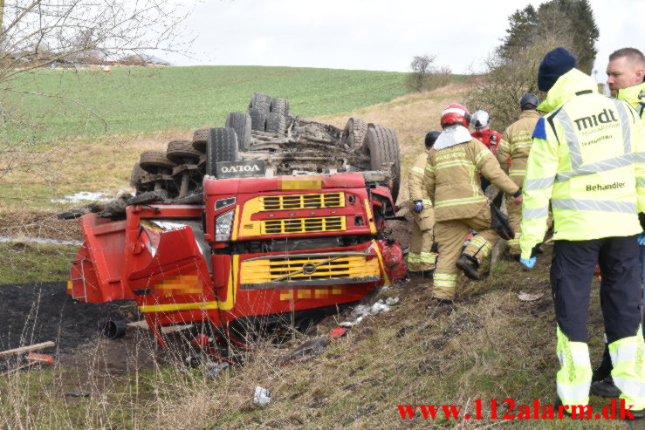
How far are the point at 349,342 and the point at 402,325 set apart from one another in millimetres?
451

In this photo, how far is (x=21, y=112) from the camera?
6418 millimetres

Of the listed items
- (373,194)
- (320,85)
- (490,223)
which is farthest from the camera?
(320,85)

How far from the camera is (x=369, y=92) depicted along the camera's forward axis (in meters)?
46.9

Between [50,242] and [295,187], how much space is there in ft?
21.0

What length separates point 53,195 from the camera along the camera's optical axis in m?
16.5

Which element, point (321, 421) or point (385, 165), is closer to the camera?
point (321, 421)

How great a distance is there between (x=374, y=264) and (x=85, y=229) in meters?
3.65

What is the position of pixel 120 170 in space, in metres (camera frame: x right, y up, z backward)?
(-6.20, 1.37, -21.86)

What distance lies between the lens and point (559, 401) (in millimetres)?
3504

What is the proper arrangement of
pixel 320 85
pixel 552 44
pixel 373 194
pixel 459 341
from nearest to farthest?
pixel 459 341, pixel 373 194, pixel 552 44, pixel 320 85

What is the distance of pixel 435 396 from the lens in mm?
4043

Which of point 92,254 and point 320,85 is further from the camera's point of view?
point 320,85

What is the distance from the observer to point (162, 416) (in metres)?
4.53

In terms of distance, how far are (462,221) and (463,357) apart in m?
1.70

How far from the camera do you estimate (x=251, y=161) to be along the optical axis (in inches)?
282

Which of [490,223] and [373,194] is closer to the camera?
[490,223]

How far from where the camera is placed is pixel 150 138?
93.7 ft

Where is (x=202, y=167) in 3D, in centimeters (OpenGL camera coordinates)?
(-157, 61, -927)

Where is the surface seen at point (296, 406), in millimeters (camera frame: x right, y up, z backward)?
(-164, -1201, -4465)

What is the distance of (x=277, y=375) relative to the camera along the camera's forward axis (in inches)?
199

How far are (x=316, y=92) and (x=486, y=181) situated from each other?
40.5 meters

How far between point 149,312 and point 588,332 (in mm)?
4041
